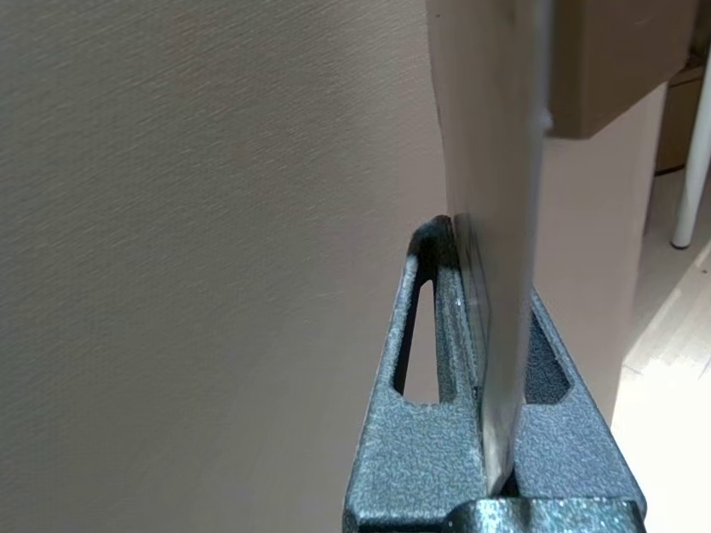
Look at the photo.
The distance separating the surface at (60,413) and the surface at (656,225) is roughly 132.0 centimeters.
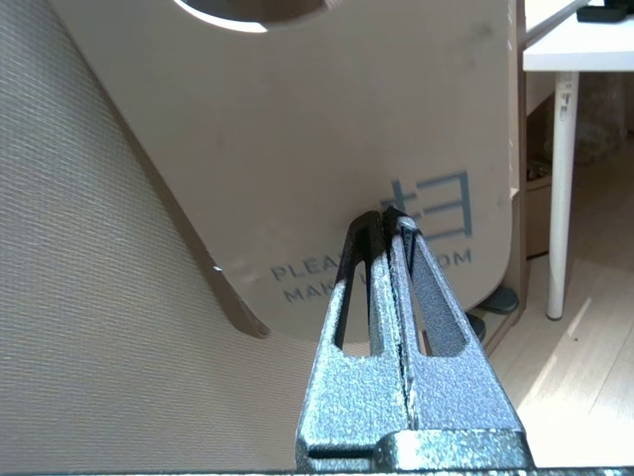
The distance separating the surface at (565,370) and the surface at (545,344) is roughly 8.4 centimeters.
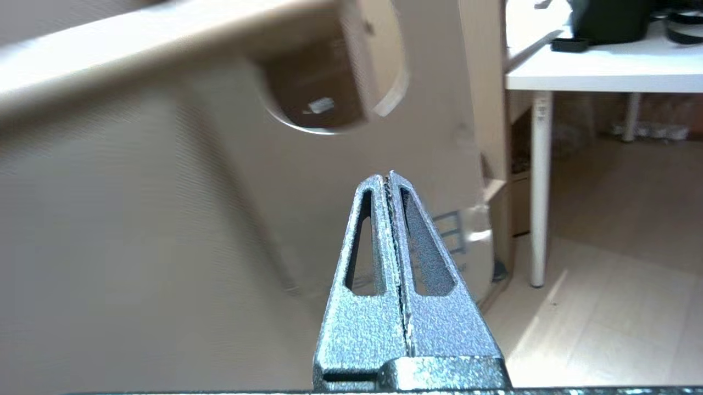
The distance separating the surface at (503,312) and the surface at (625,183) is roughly 84.6 centimeters.
